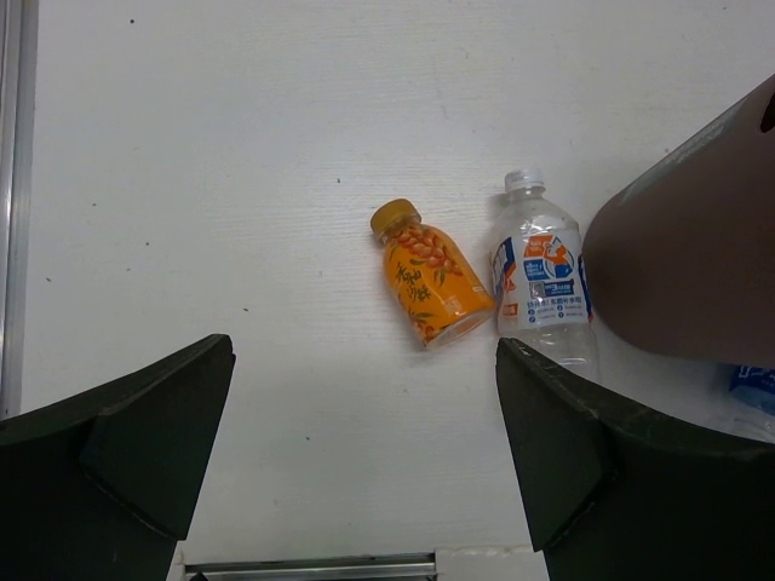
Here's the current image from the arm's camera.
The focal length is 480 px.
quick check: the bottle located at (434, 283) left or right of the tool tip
right
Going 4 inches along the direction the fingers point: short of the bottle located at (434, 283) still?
yes
